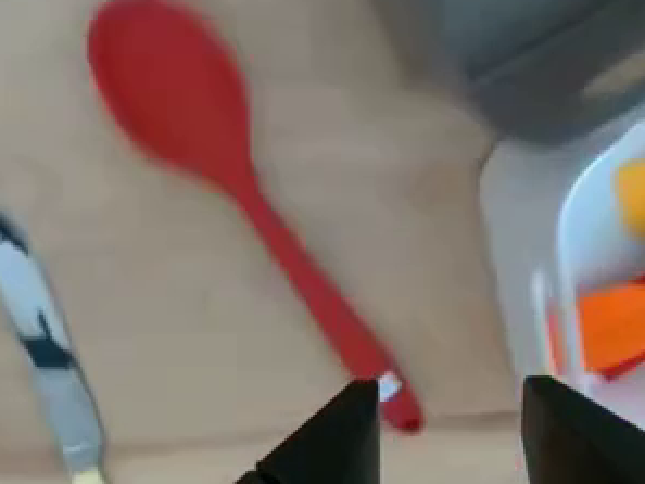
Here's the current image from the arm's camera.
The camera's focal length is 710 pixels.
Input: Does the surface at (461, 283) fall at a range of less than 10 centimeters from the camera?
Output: no
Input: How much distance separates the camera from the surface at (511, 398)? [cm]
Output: 30.9 centimeters
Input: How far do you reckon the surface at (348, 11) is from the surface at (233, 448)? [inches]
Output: 7.0 inches
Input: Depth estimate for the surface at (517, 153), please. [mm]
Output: 241 millimeters
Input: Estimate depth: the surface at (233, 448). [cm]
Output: 29.1 centimeters
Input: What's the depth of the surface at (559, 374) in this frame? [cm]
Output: 22.9 centimeters
